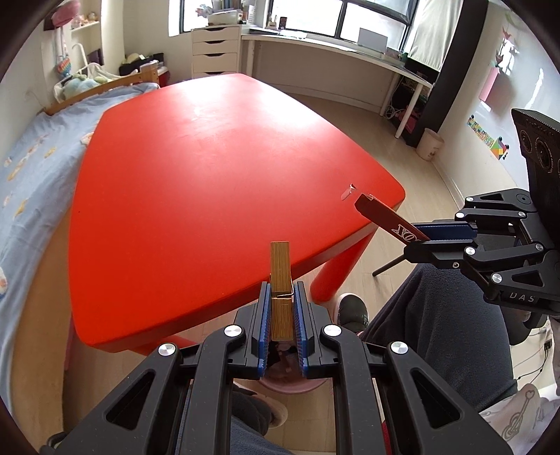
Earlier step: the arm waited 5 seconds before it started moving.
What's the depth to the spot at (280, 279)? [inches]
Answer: roughly 4.8 inches
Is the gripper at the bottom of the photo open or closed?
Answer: Closed, or nearly so
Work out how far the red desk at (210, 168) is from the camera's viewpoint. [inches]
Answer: roughly 11.4 inches
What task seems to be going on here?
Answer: A robot arm on the right seems to be handling a slim, dark reddish-brown object beside the table.
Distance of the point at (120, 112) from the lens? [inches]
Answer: roughly 15.9 inches
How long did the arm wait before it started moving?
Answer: The arm waited 5 seconds before it started moving.
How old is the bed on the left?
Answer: I can't tell the bed's age from this photo.
